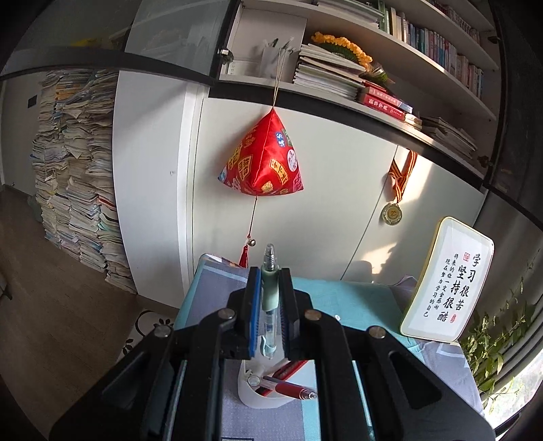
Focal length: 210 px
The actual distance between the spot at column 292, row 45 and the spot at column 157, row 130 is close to 425 millimeters.
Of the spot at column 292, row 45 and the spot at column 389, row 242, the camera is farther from the spot at column 389, row 242.
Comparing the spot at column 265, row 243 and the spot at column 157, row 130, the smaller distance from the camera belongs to the spot at column 157, row 130.
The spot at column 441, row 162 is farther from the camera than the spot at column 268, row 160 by 115 millimeters.
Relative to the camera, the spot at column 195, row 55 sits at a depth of 305 millimeters.
